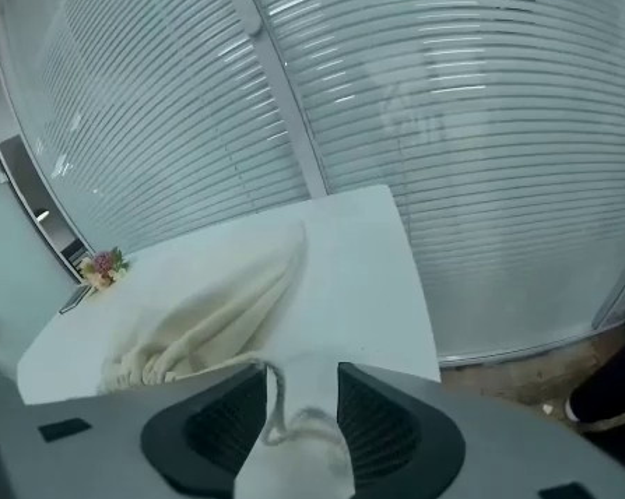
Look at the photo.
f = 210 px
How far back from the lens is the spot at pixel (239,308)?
Roughly 20.5 centimeters

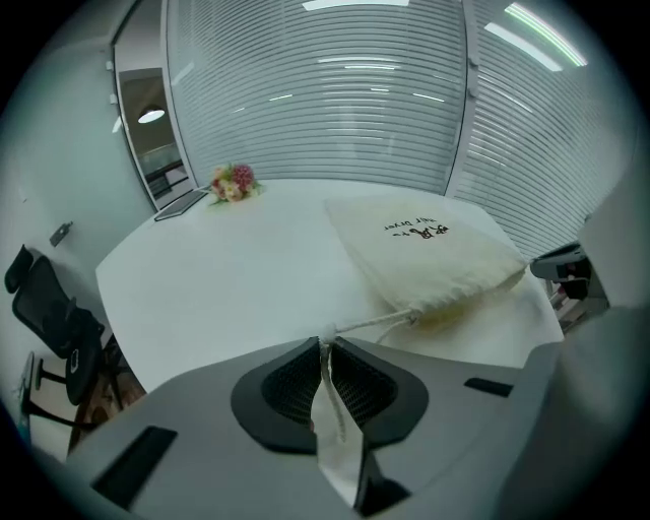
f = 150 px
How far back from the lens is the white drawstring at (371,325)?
Roughly 14.5 centimeters

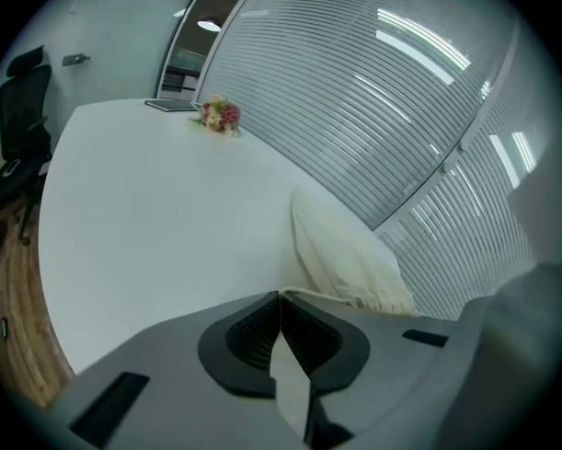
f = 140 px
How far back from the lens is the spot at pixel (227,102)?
Roughly 32.1 centimeters

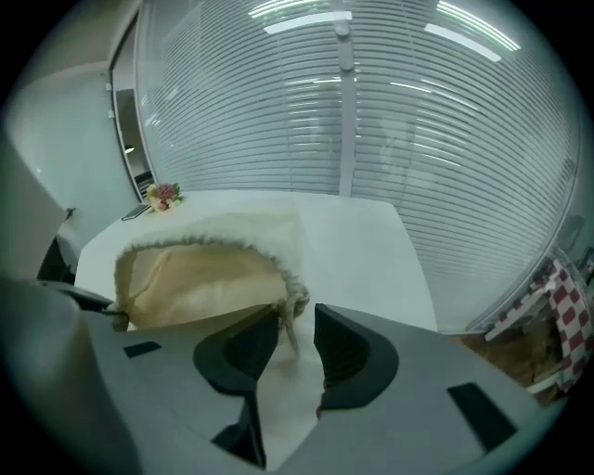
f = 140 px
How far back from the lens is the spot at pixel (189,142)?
Roughly 44.6 centimeters

